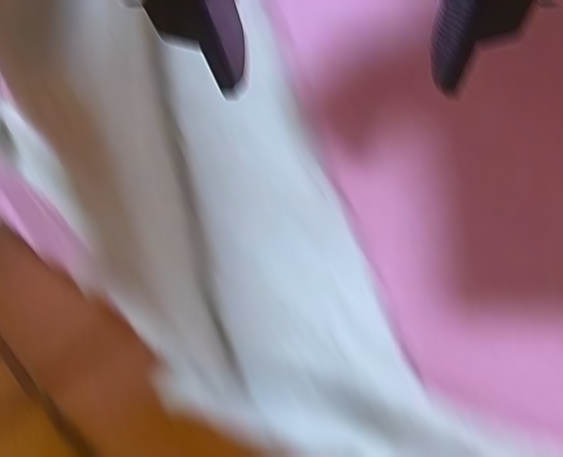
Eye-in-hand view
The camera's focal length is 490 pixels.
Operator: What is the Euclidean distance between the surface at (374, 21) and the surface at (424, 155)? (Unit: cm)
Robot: Approximately 6.4 centimetres.
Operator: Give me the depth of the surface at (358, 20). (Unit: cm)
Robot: It's 19.7 centimetres away.
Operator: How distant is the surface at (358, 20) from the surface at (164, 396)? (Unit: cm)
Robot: Close to 48.7 centimetres.
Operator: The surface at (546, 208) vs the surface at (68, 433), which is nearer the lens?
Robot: The surface at (546, 208) is nearer the lens.
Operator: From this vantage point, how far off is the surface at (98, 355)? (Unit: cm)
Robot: About 63.2 centimetres from the camera.
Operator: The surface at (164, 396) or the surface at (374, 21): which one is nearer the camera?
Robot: Looks like the surface at (374, 21).
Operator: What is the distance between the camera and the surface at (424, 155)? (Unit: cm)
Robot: 21.3 centimetres from the camera.
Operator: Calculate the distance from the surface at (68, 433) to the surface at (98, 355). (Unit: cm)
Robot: Estimated: 13.5 centimetres.
